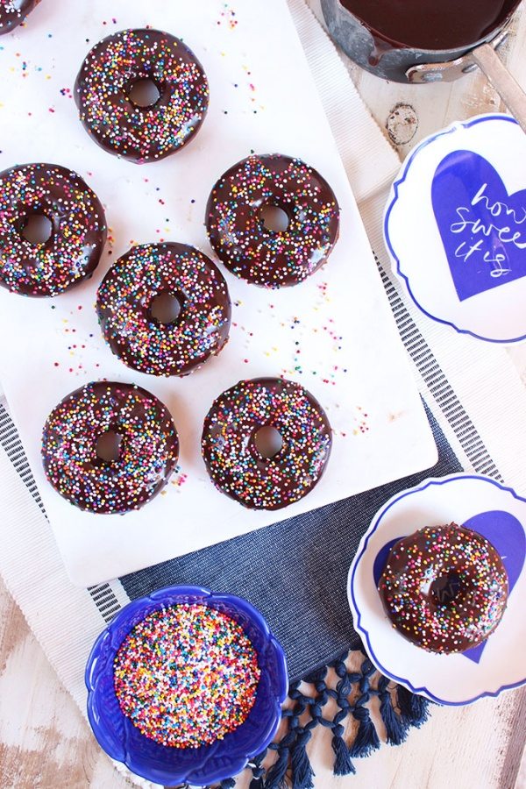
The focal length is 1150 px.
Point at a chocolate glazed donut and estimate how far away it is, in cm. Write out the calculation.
Location: (252, 229)
Endpoints: (218, 181), (325, 260)
Span in the image = √((325 − 218)² + (260 − 181)²) = 133 px
True span ≈ 7.9 cm
Depth = focal length × true span ÷ span in the image = 1150 × 7.9 ÷ 133 = 68.3 cm
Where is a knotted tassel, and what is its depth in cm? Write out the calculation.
Location: (390, 715)
Endpoints: (380, 678), (399, 744)
Span in the image = √((399 − 380)² + (744 − 678)²) = 69 px
True span ≈ 4.5 cm
Depth = focal length × true span ÷ span in the image = 1150 × 4.5 ÷ 69 = 75.0 cm
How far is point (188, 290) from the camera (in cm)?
67.7
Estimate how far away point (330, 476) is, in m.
0.715
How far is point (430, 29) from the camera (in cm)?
69.1
